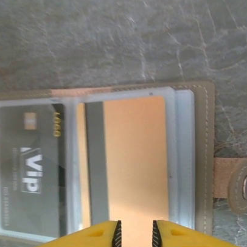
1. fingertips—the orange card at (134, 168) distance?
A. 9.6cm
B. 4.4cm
B
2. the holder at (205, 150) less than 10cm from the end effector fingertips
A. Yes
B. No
A
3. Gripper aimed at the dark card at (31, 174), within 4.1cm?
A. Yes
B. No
B
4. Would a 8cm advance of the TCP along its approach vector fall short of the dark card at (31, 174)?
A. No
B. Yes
A
